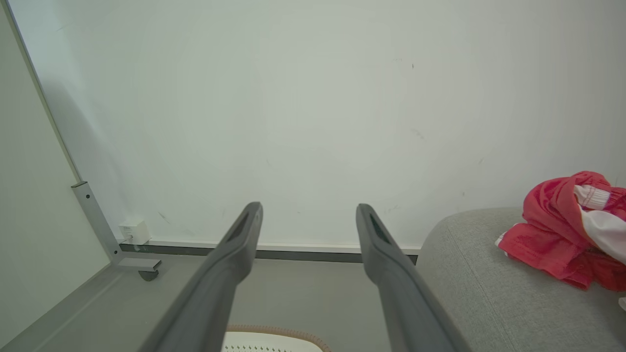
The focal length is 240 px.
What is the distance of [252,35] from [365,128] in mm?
370

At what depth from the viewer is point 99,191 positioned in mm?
926

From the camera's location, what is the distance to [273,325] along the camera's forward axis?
25.49 inches

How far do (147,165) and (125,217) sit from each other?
0.307m

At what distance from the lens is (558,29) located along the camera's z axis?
0.461 meters

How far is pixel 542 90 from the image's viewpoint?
0.516 metres

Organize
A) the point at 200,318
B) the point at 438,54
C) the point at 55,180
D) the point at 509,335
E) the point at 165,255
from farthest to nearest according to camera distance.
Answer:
the point at 165,255, the point at 55,180, the point at 438,54, the point at 509,335, the point at 200,318

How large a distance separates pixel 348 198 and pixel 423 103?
12.72 inches

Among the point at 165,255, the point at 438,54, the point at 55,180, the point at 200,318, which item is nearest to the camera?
the point at 200,318

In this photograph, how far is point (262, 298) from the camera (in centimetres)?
73.5

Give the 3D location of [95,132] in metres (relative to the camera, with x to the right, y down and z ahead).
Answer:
(-0.764, -0.223, 0.810)

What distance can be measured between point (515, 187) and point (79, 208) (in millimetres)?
1297

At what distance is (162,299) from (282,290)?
1.301 feet

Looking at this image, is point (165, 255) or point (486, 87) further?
point (165, 255)

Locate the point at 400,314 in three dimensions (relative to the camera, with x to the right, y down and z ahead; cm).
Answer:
(2.4, 3.3, 6.5)

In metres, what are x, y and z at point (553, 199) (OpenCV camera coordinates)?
(0.270, 0.004, 0.254)

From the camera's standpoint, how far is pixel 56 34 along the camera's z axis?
678 millimetres

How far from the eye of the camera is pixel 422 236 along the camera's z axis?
73.8 centimetres

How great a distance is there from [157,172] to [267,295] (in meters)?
0.572

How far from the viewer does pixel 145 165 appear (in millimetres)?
827

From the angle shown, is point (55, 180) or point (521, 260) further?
point (55, 180)

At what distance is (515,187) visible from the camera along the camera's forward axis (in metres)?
0.621
